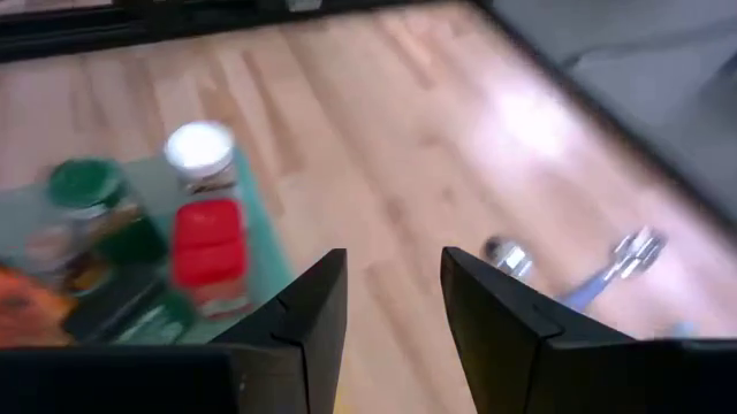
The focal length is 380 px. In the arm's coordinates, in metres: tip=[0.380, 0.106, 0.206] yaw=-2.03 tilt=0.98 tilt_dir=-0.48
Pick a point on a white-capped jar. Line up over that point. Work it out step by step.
White-capped jar: pixel (200, 154)
Where the gripper would land: (368, 399)
Gap right in the picture ≈ -0.126 m
Gap up in the picture ≈ 0.138 m
Picture right, in the arm's axes = (cos(yaw), sin(yaw)) = (cos(-2.03), sin(-2.03)) = (-0.443, -0.896)
Picture up, in the arm's axes = (-sin(yaw), cos(yaw)) = (0.896, -0.443)
Move = gap right × picture right + gap up × picture up = -0.126 × (-0.443, -0.896) + 0.138 × (0.896, -0.443) = (0.179, 0.052) m
New position = tip + move = (0.380, 0.106) + (0.179, 0.052) = (0.559, 0.158) m
Distance to move = √(0.179² + 0.052²) = 0.186 m
Already lined up (within 0.02 m)? 0.186 ≥ 0.02, so no
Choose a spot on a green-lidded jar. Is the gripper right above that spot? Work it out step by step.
Green-lidded jar: pixel (84, 188)
Where the gripper would land: (368, 399)
Gap right in the picture ≈ -0.189 m
Gap up in the picture ≈ 0.101 m
Picture right, in the arm's axes = (cos(yaw), sin(yaw)) = (cos(-2.03), sin(-2.03)) = (-0.443, -0.896)
Picture up, in the arm's axes = (-sin(yaw), cos(yaw)) = (0.896, -0.443)
Move = gap right × picture right + gap up × picture up = -0.189 × (-0.443, -0.896) + 0.101 × (0.896, -0.443) = (0.174, 0.125) m
New position = tip + move = (0.380, 0.106) + (0.174, 0.125) = (0.554, 0.231) m
Distance to move = √(0.174² + 0.125²) = 0.214 m
Lined up (within 0.02 m)? 0.214 ≥ 0.02, so no
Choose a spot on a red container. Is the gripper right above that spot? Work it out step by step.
Red container: pixel (210, 253)
Where the gripper would land: (368, 399)
Gap right in the picture ≈ -0.112 m
Gap up in the picture ≈ 0.073 m
Picture right, in the arm's axes = (cos(yaw), sin(yaw)) = (cos(-2.03), sin(-2.03)) = (-0.443, -0.896)
Picture up, in the arm's axes = (-sin(yaw), cos(yaw)) = (0.896, -0.443)
Move = gap right × picture right + gap up × picture up = -0.112 × (-0.443, -0.896) + 0.073 × (0.896, -0.443) = (0.115, 0.068) m
New position = tip + move = (0.380, 0.106) + (0.115, 0.068) = (0.495, 0.174) m
Distance to move = √(0.115² + 0.068²) = 0.134 m
Lined up (within 0.02 m)? 0.134 ≥ 0.02, so no
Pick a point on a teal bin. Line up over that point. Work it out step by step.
Teal bin: pixel (271, 248)
Where the gripper would land: (368, 399)
Gap right in the picture ≈ -0.082 m
Gap up in the picture ≈ 0.103 m
Picture right, in the arm's axes = (cos(yaw), sin(yaw)) = (cos(-2.03), sin(-2.03)) = (-0.443, -0.896)
Picture up, in the arm's axes = (-sin(yaw), cos(yaw)) = (0.896, -0.443)
Move = gap right × picture right + gap up × picture up = -0.082 × (-0.443, -0.896) + 0.103 × (0.896, -0.443) = (0.129, 0.028) m
New position = tip + move = (0.380, 0.106) + (0.129, 0.028) = (0.509, 0.134) m
Distance to move = √(0.129² + 0.028²) = 0.132 m
Already lined up (within 0.02 m)? 0.132 ≥ 0.02, so no
